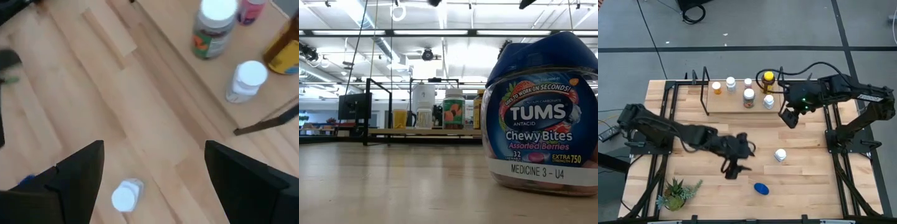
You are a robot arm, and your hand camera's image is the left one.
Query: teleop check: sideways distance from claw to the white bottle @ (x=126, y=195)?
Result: 3.0 cm to the left
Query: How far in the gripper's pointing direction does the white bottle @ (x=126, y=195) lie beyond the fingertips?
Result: 16.8 cm
